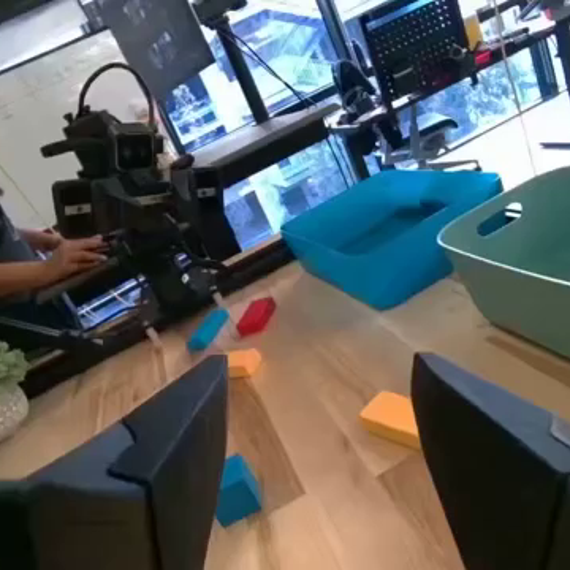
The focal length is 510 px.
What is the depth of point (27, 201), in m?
3.128
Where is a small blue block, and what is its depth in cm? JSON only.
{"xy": [201, 338], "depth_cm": 63.6}
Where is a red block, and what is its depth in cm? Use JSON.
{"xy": [258, 314], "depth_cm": 62.5}
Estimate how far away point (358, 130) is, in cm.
237.1
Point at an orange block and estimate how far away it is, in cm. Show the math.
Position in the image: (385, 417)
Opposite edges: (388, 438), (402, 395)
Size in the image = √((402 - 388)² + (438 - 395)²) = 45 px
Physical size ≈ 3.2 cm
Distance = focal length · physical size / size in the image = 510 · 3.2 / 45 = 36.3 cm
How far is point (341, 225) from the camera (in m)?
0.741
